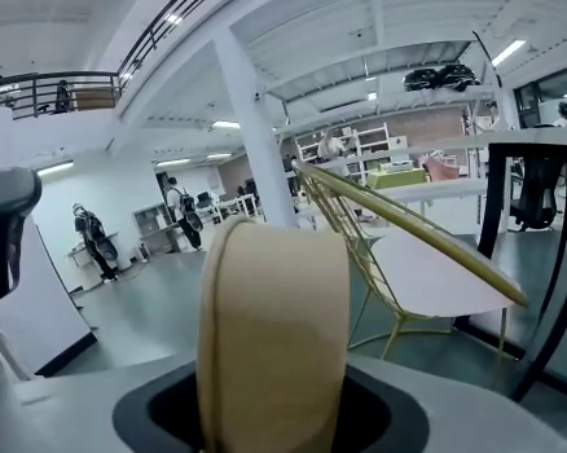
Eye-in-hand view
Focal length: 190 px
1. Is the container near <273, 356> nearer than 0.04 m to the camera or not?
No
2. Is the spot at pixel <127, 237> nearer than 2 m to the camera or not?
No
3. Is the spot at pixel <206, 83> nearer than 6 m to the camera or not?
Yes
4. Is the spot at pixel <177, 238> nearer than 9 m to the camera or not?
Yes
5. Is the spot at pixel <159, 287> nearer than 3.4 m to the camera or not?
Yes
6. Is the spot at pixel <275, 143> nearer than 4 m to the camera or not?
Yes
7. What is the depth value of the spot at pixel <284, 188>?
Approximately 1.87 m
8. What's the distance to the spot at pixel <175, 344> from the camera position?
Approximately 0.88 m
